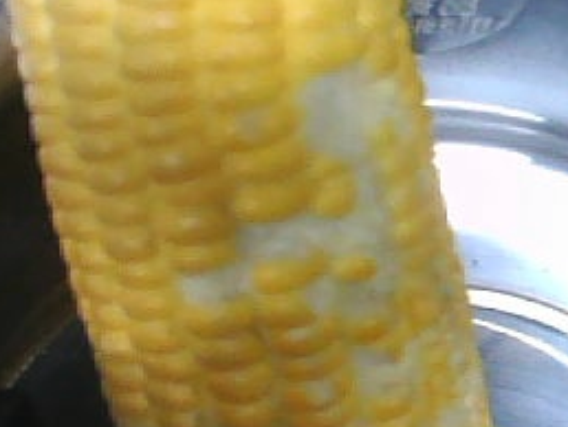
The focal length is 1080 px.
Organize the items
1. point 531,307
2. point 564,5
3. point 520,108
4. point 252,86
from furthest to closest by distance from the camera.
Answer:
point 531,307
point 520,108
point 564,5
point 252,86

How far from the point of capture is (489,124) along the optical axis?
0.202 metres

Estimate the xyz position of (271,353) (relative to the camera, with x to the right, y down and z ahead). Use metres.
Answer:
(-0.001, 0.015, 0.113)

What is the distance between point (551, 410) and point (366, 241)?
12.4 centimetres

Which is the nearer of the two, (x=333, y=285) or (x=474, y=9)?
(x=333, y=285)

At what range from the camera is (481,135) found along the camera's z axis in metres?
0.204

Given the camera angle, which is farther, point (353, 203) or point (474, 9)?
point (474, 9)

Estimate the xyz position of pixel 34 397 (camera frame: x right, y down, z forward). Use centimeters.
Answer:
(-3.9, 2.9, 17.6)

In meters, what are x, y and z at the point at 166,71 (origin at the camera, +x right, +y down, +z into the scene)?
(-0.011, -0.014, 0.108)

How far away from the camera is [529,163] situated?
0.206 m

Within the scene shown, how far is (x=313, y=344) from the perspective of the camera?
11.1 cm

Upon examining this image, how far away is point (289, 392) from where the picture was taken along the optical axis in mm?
115

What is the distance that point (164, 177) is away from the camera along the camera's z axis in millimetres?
112

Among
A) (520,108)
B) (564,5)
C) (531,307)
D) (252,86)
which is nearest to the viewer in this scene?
(252,86)

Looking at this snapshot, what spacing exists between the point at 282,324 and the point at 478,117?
10.2 cm

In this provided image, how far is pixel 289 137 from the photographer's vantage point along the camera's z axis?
0.347 feet

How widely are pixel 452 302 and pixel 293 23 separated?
42mm

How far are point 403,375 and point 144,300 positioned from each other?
0.097 feet

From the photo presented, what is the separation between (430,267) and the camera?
125 millimetres

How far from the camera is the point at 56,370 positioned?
17.7 centimetres

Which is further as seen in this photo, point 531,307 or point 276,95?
point 531,307
